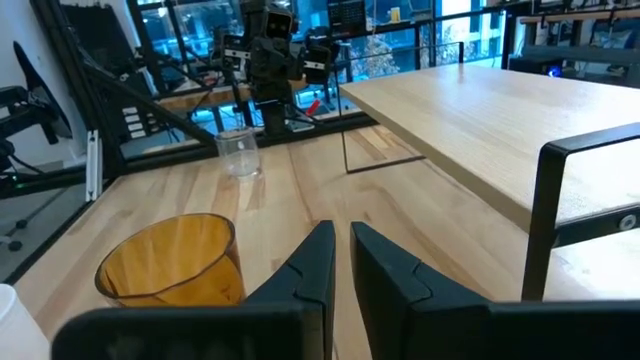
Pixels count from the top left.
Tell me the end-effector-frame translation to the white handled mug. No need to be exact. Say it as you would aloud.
left: twenty-two centimetres, down: thirteen centimetres, forward: eight centimetres
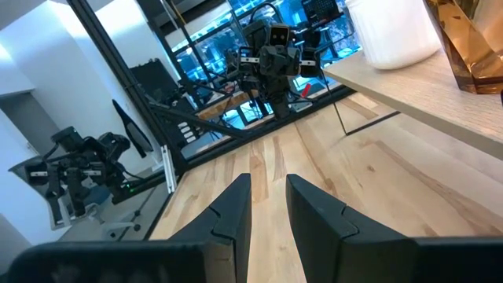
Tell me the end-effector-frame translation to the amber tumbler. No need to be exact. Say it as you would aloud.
right: thirteen centimetres, up: seven centimetres, forward: nine centimetres
